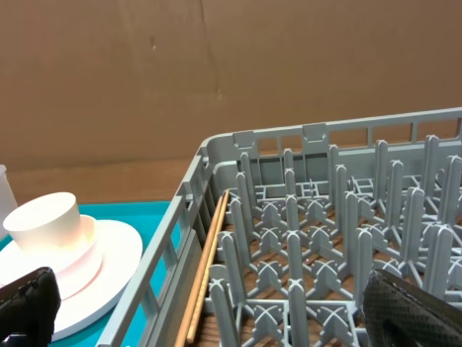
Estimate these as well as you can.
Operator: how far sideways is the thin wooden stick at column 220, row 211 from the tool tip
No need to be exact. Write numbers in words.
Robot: Eleven millimetres right.
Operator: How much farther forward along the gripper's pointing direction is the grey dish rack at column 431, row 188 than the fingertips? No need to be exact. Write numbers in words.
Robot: Two hundred sixty-nine millimetres.
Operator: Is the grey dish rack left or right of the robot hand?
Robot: Right.
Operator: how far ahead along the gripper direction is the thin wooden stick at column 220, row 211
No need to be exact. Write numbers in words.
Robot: Two hundred ninety millimetres.
